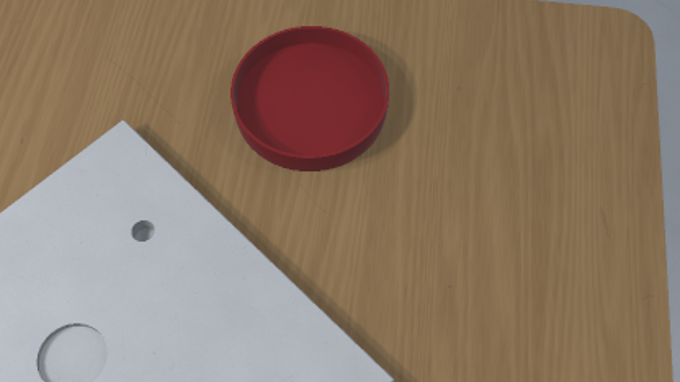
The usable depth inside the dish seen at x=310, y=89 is 1.1 cm.
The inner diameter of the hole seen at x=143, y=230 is 0.9 cm.
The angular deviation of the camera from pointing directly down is 28 degrees.
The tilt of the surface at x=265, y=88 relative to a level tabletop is 0 degrees.
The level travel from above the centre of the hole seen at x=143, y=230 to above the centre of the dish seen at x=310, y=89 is 9.2 cm.
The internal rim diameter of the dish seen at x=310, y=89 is 6.5 cm.
